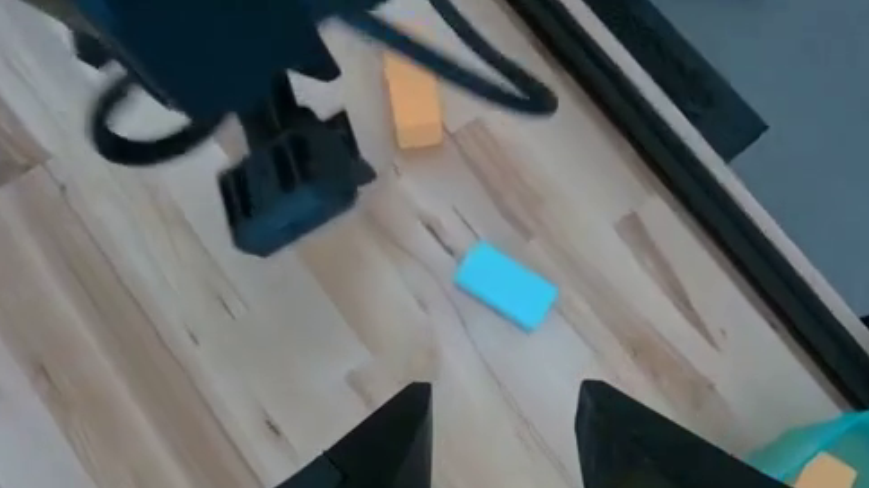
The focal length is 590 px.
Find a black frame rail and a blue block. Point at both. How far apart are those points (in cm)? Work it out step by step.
Black frame rail: at (848, 366), depth ≈ 36.8 cm
Blue block: at (492, 277), depth ≈ 36.5 cm
Gap across the image ≈ 23.4 cm
Depth gap = 36.8 − 36.5 = 0.3 cm
Distance = √(gap across the image² + depth gap²) = √(23.4² + 0.3²) = 23.4 cm
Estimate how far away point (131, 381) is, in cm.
35.5
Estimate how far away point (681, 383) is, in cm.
37.2
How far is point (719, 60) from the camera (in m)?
1.381
